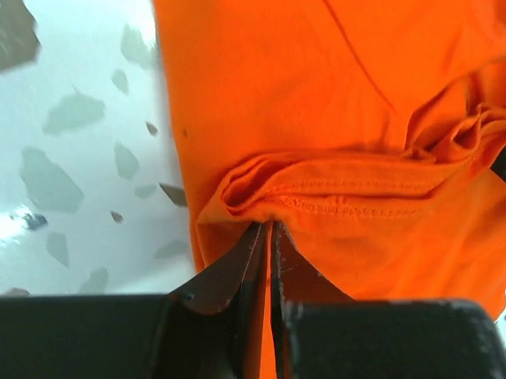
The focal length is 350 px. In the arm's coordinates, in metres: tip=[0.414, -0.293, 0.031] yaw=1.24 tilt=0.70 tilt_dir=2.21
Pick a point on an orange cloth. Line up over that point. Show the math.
Orange cloth: pixel (353, 70)
Spot straight below the gripper: (253, 211)
Error right in the image ≈ 0.039 m
Error up in the image ≈ 0.065 m
Image right, in the arm's axes = (cos(yaw), sin(yaw)) = (cos(1.24), sin(1.24)) = (0.325, 0.946)
Image up, in the arm's axes = (-sin(yaw), cos(yaw)) = (-0.946, 0.325)
Move = error right * image right + error up * image up = 0.039 * (0.325, 0.946) + 0.065 * (-0.946, 0.325) = (-0.049, 0.058) m
Target = tip + move = (0.414, -0.293) + (-0.049, 0.058) = (0.365, -0.235) m
Distance to move = sqrt((-0.049)^2 + 0.058^2) = 0.076 m
Lined up already (within 0.02 m)? 0.076 >= 0.02, so no
